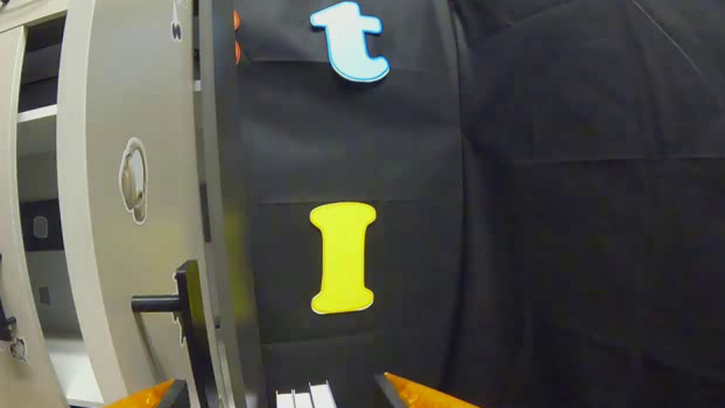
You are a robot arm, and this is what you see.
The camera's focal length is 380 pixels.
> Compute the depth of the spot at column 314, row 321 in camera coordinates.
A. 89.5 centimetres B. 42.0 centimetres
A
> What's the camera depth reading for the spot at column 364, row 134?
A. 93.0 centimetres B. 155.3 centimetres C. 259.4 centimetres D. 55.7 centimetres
A
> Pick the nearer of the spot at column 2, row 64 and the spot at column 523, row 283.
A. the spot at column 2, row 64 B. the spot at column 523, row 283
A
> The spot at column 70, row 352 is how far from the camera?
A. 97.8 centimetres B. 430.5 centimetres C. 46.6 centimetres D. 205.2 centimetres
C
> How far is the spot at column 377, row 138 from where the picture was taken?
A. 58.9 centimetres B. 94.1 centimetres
B
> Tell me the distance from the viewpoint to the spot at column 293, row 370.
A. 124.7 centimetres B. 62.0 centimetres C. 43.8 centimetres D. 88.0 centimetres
D
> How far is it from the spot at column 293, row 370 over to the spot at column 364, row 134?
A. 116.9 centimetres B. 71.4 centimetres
B
